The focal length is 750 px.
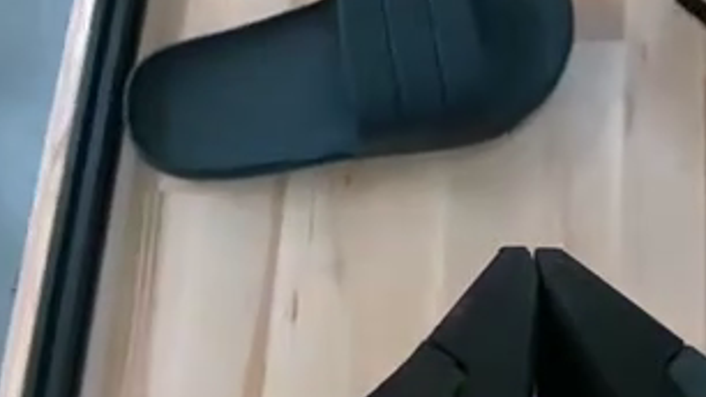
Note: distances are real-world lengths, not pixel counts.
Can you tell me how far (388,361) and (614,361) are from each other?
33.8 cm

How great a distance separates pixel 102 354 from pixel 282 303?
0.325 feet

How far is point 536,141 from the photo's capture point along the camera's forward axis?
399mm

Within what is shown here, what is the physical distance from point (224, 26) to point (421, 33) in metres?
0.138

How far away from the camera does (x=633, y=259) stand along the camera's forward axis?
37.9 cm

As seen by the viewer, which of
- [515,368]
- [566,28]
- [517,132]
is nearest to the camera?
[515,368]

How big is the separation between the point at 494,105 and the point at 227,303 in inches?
7.14

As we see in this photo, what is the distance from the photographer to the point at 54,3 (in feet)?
4.906

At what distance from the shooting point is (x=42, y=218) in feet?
1.442

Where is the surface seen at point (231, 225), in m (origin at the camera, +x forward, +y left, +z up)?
(0.429, 0.064, -0.014)

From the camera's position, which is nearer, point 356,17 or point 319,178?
point 356,17

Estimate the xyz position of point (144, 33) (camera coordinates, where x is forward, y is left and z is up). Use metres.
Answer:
(0.455, 0.119, 0.097)

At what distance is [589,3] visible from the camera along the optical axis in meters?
0.405

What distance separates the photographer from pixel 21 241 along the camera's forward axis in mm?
1429

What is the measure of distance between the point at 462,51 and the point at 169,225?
0.192 metres

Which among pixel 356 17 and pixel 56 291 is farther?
pixel 56 291

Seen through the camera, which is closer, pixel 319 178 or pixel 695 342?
pixel 695 342

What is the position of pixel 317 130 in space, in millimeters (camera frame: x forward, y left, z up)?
(395, 17, 36)

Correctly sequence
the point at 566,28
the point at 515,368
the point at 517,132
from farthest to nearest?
the point at 517,132
the point at 566,28
the point at 515,368

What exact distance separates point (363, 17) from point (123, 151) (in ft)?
0.545

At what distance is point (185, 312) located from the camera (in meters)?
0.427

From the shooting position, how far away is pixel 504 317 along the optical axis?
79mm

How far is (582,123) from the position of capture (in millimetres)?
395
